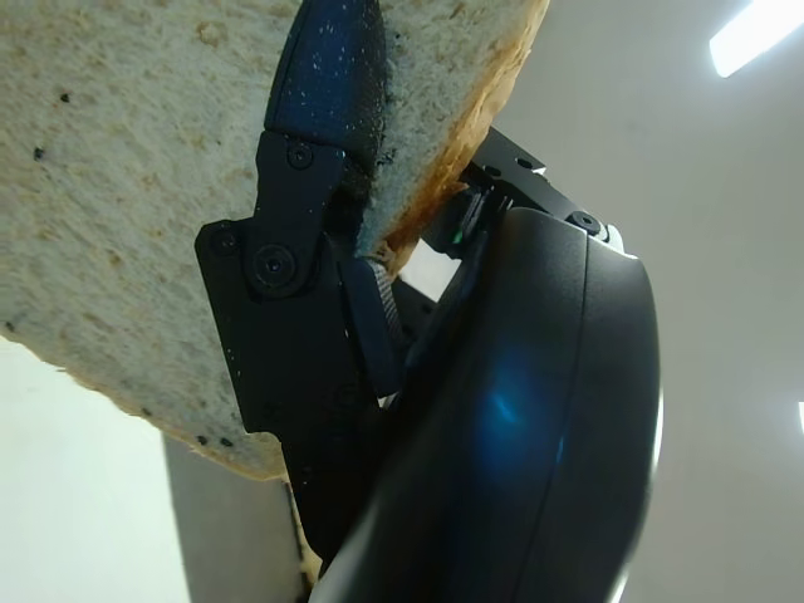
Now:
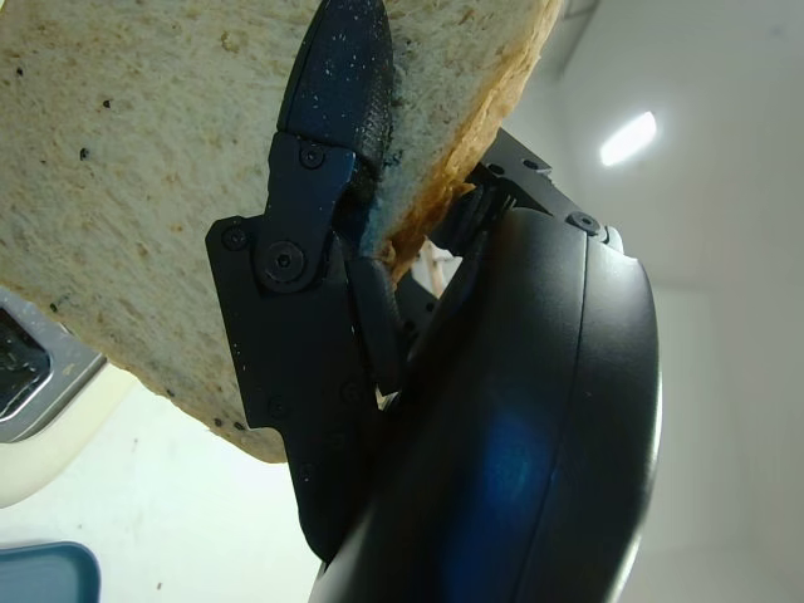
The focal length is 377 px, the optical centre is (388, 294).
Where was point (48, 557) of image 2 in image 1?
out of view
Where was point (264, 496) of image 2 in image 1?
[117, 515]
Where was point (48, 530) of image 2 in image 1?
out of view
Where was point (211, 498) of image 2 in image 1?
[51, 504]
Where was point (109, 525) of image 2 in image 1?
out of view
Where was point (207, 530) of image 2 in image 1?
[43, 537]
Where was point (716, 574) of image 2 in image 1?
out of view
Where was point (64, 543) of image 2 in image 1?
out of view
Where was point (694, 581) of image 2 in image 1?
out of view
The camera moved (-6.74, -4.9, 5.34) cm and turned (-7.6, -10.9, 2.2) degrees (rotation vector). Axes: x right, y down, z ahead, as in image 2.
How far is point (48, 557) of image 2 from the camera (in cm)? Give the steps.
Same point in image 1: out of view, so can't triangulate
Depth ≈ 24.6 cm
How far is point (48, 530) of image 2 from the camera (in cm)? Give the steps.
Same point in image 1: out of view, so can't triangulate
Depth ≈ 25.4 cm
